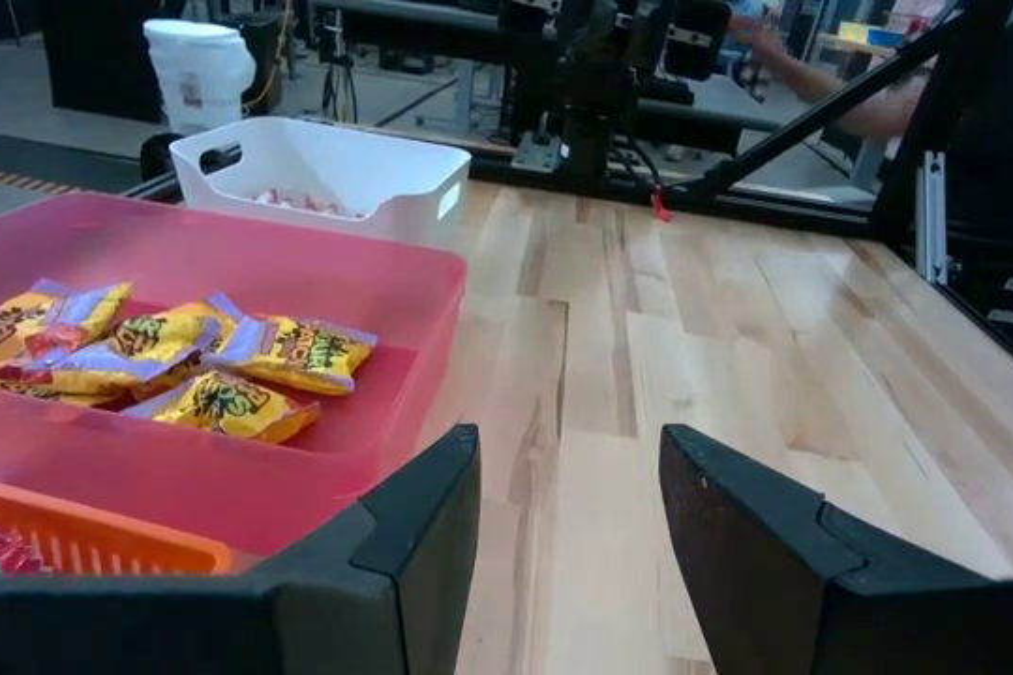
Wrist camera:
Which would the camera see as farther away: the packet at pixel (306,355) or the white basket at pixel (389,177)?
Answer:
white basket
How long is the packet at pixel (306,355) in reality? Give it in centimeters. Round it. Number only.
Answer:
7
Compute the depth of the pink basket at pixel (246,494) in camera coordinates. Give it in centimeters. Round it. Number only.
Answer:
22
